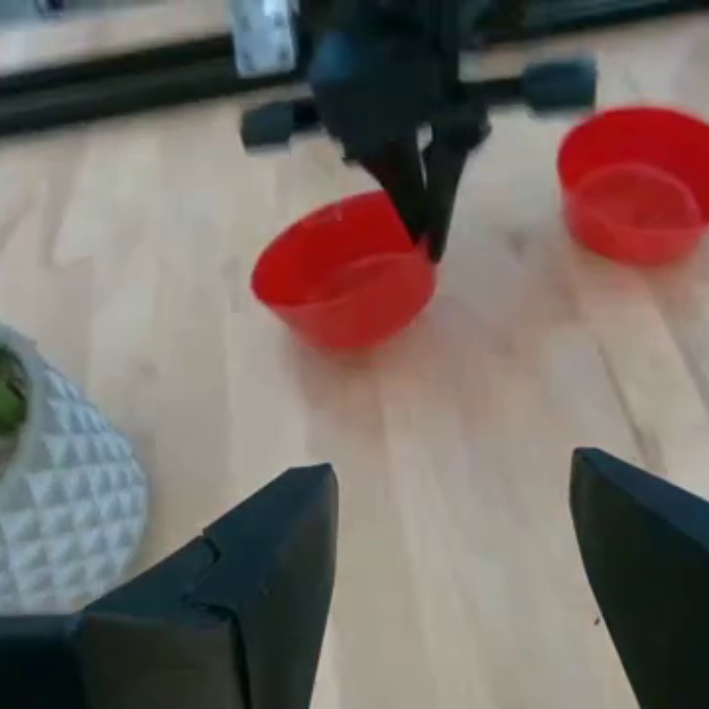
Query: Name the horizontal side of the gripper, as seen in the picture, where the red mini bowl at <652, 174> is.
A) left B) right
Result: B) right
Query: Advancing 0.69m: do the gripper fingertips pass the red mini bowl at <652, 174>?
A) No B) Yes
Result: B) Yes
